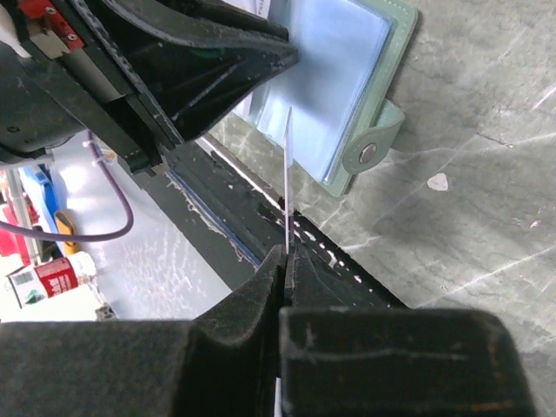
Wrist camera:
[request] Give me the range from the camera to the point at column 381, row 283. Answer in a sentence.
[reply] The range from the camera to the point at column 381, row 283 is 21.5 centimeters.
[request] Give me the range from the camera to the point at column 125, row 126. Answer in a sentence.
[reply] The range from the camera to the point at column 125, row 126 is 16.7 centimeters.
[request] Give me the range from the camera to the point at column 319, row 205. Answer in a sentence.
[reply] The range from the camera to the point at column 319, row 205 is 23.6 centimeters.
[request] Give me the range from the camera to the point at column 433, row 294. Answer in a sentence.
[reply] The range from the camera to the point at column 433, row 294 is 19.0 centimeters.
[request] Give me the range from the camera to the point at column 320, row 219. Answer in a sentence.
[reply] The range from the camera to the point at column 320, row 219 is 24.0 centimeters.
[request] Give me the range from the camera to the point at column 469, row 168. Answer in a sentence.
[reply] The range from the camera to the point at column 469, row 168 is 15.9 centimeters.
